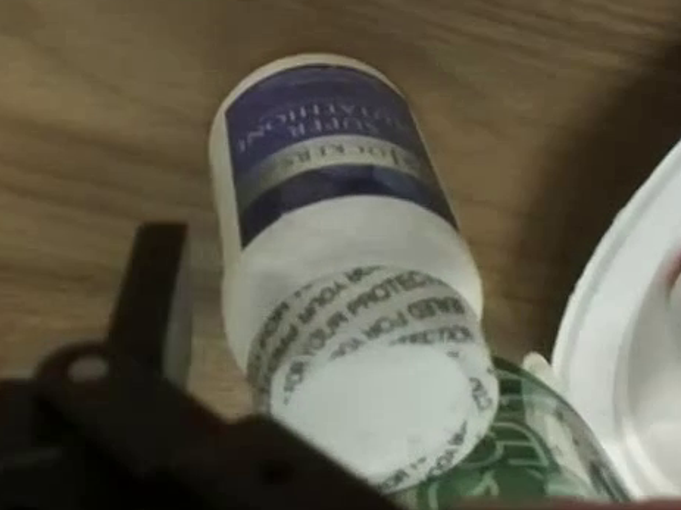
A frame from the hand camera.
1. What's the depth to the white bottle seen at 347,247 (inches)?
6.9 in.
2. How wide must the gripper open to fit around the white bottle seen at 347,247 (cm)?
4.4 cm.
